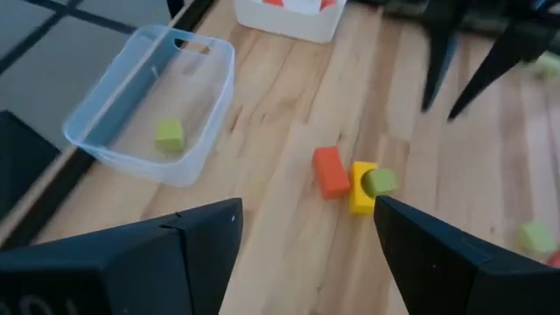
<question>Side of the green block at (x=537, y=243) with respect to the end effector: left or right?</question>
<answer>right</answer>
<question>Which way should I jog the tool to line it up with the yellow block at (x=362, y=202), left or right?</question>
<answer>right</answer>
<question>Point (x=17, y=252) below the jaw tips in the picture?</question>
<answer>yes</answer>
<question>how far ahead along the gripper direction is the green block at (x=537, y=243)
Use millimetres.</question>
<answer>195 mm</answer>
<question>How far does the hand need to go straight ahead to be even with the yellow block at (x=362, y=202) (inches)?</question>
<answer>8.2 in</answer>
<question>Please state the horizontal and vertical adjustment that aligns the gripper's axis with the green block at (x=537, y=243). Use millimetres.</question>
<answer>304 mm to the right, 159 mm down</answer>
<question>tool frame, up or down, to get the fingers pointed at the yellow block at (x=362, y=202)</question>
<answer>down</answer>
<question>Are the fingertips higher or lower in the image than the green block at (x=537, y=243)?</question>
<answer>higher</answer>
